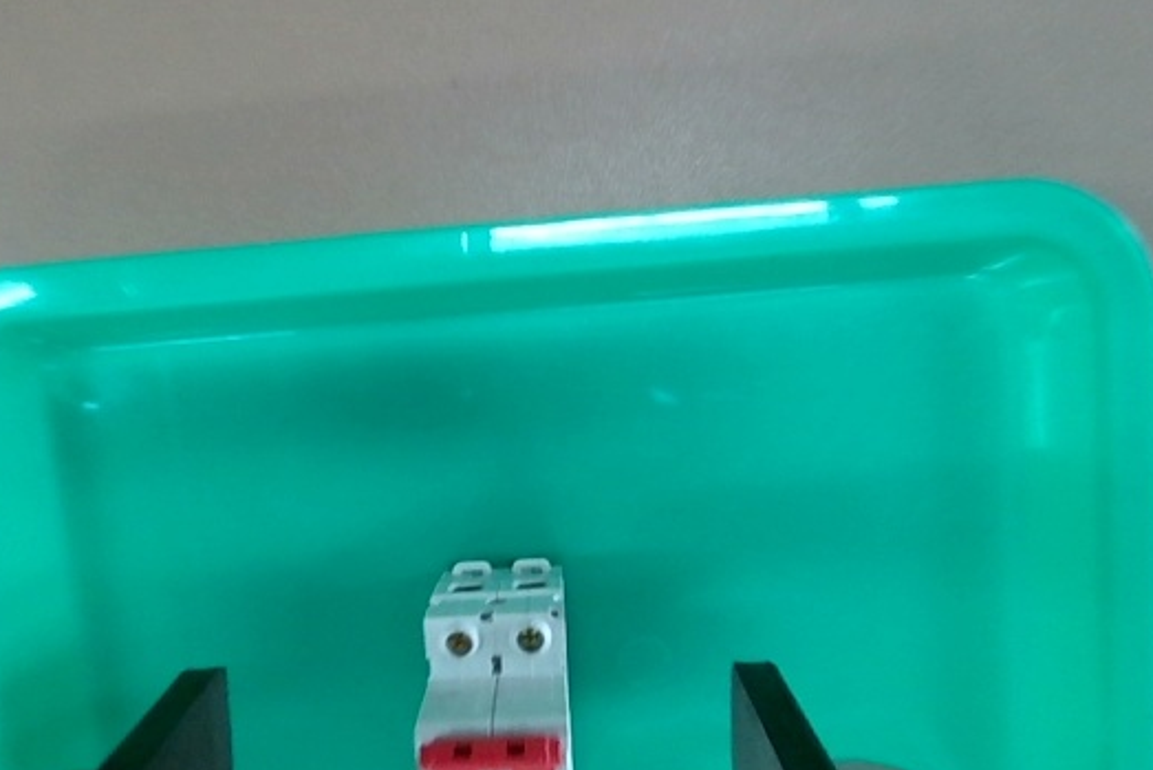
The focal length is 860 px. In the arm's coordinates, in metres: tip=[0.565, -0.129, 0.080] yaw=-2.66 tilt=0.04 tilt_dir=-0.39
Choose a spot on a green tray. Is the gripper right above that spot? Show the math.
Green tray: at (832, 437)
Where the gripper would land: (504, 545)
Gap right in the picture ≈ 0.096 m
Gap up in the picture ≈ 0.031 m
Picture right, in the arm's axes = (cos(yaw), sin(yaw)) = (cos(-2.66), sin(-2.66)) = (-0.886, -0.463)
Picture up, in the arm's axes = (-sin(yaw), cos(yaw)) = (0.463, -0.886)
Move = gap right × picture right + gap up × picture up = 0.096 × (-0.886, -0.463) + 0.031 × (0.463, -0.886) = (-0.071, -0.072) m
New position = tip + move = (0.565, -0.129) + (-0.071, -0.072) = (0.494, -0.201) m
Distance to move = √((-0.071)² + (-0.072)²) = 0.101 m
Lined up (within 0.02 m)? 0.101 ≥ 0.02, so no
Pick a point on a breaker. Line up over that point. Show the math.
Breaker: at (494, 718)
Where the gripper would land: (504, 545)
Gap right in the picture ≈ 0.001 m
Gap up in the picture ≈ -0.024 m
Picture right, in the arm's axes = (cos(yaw), sin(yaw)) = (cos(-2.66), sin(-2.66)) = (-0.886, -0.463)
Picture up, in the arm's axes = (-sin(yaw), cos(yaw)) = (0.463, -0.886)
Move = gap right × picture right + gap up × picture up = 0.001 × (-0.886, -0.463) + (-0.024) × (0.463, -0.886) = (-0.012, 0.021) m
New position = tip + move = (0.565, -0.129) + (-0.012, 0.021) = (0.553, -0.108) m
Distance to move = √((-0.012)² + 0.021²) = 0.024 m
Lined up before the move (within 0.02 m)? 0.024 ≥ 0.02, so no
